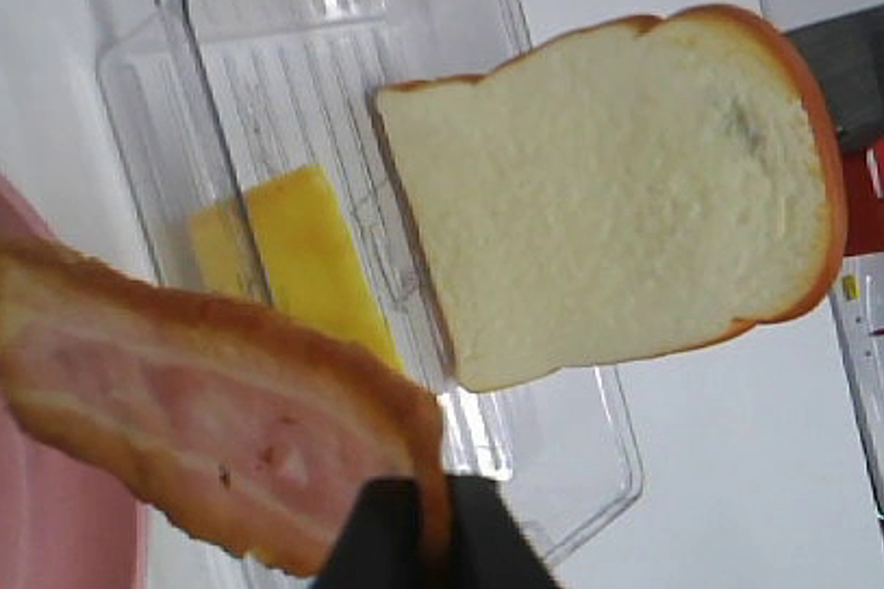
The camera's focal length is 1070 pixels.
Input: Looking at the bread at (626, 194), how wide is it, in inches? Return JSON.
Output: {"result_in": 5.2}
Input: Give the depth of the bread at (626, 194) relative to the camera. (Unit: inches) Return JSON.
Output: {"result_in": 12.5}
